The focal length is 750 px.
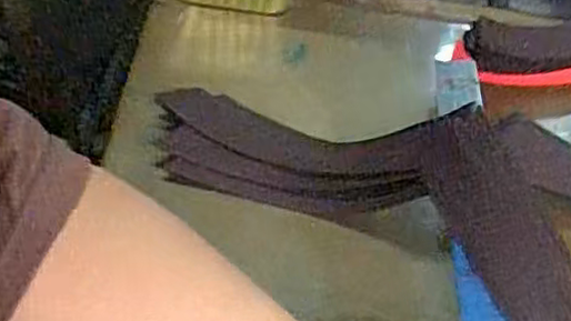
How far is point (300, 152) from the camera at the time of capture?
1.629 ft

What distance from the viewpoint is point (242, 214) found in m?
0.480

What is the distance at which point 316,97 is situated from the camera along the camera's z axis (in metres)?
0.581

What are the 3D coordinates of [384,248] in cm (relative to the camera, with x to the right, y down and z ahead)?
(6.1, 5.4, 45.6)

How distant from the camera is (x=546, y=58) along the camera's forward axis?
55.2 cm

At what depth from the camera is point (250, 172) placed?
0.490 metres

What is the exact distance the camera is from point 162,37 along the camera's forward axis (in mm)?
621

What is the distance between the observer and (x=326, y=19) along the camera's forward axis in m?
0.600

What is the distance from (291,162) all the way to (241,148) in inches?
1.43

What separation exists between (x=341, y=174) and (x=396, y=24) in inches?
6.57

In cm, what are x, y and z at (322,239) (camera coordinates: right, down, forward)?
(2.4, 4.9, 46.9)

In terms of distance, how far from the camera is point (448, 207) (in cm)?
44.3

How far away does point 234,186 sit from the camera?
0.486m

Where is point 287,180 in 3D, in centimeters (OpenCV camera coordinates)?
(0.2, 1.3, 48.5)
